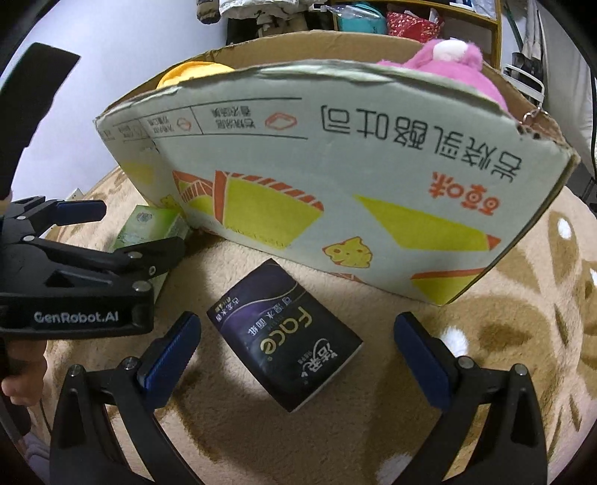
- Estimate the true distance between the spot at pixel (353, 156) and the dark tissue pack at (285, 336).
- ~7.7 centimetres
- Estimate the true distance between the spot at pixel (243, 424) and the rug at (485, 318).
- ~15.1 centimetres
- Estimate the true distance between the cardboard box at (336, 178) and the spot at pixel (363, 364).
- ~9.0 centimetres
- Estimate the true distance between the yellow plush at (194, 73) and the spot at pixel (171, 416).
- ~21.6 centimetres
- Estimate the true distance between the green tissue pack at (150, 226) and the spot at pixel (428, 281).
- ~17.6 centimetres
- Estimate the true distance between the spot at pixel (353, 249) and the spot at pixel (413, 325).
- ~4.5 centimetres
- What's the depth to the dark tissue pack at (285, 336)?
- Maybe 9.6 centimetres.
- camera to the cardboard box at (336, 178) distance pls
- Roughly 7.2 centimetres.
